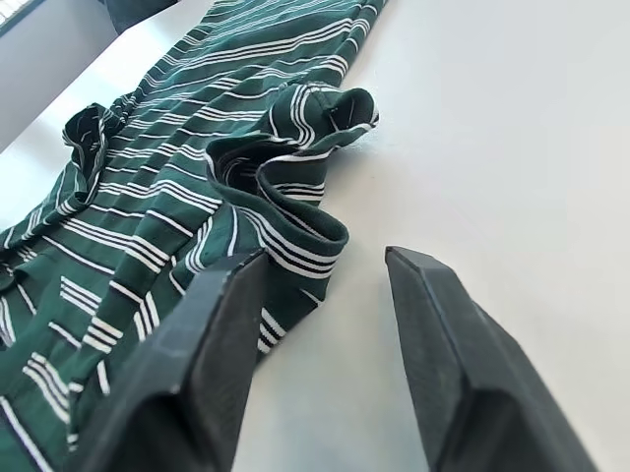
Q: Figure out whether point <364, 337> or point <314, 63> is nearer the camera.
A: Point <364, 337>
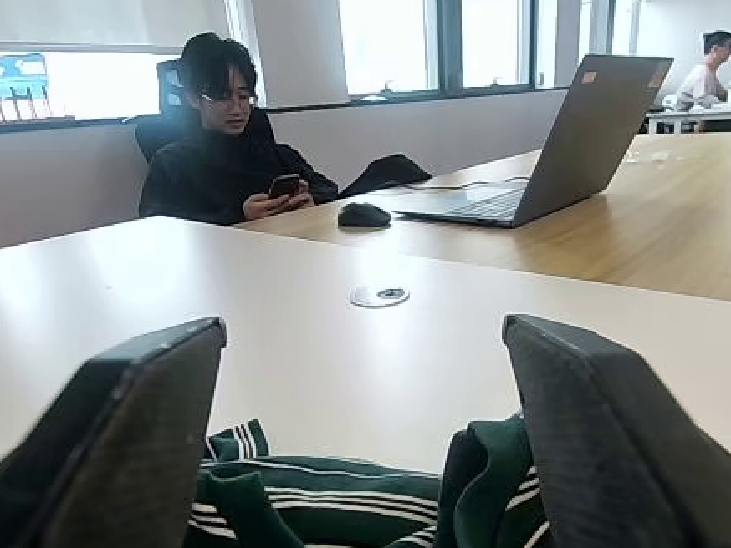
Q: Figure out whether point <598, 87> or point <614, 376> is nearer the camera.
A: Point <614, 376>
